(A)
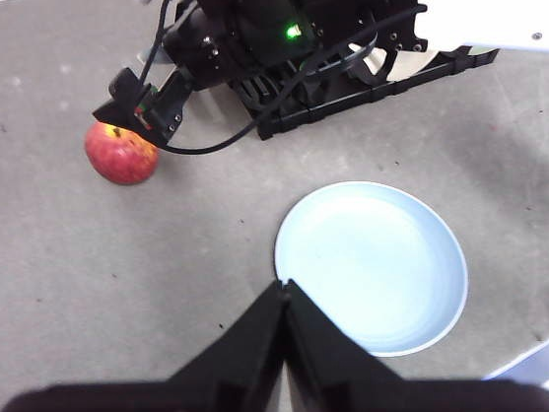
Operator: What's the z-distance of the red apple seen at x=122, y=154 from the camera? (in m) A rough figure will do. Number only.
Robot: 0.49
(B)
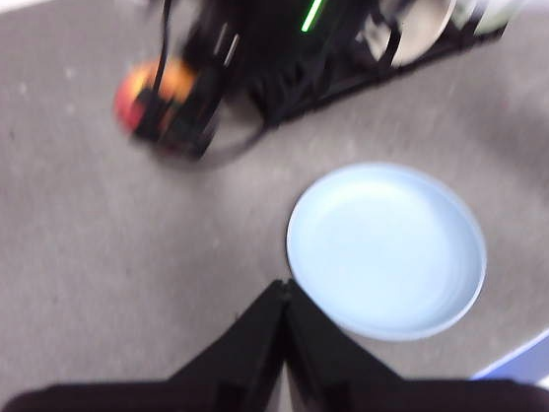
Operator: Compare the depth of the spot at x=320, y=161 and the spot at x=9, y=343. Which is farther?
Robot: spot at x=320, y=161
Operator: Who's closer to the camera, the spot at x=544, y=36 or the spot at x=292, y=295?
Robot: spot at x=292, y=295
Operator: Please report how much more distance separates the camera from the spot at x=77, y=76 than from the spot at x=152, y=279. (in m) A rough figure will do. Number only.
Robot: 0.16
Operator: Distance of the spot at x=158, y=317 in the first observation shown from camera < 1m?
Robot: Yes
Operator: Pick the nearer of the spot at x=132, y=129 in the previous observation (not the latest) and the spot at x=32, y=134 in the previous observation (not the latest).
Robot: spot at x=132, y=129 in the previous observation (not the latest)
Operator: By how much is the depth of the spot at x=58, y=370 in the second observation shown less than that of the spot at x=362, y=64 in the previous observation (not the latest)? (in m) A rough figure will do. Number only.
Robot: 0.22
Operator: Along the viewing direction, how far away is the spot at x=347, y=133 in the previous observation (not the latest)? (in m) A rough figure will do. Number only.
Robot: 0.59
